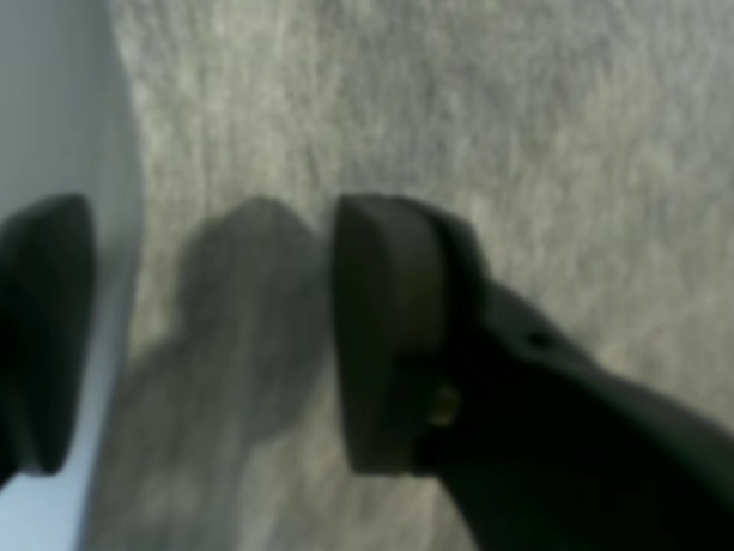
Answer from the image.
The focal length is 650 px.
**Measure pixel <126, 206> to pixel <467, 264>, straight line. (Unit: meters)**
0.057 m.

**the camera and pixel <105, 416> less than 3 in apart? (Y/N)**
N.

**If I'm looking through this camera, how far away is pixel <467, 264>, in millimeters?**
89 mm.

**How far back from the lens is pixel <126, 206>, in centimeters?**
10.6 cm.

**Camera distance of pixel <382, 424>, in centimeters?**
8.9 cm.

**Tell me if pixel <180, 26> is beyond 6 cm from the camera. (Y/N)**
Y.

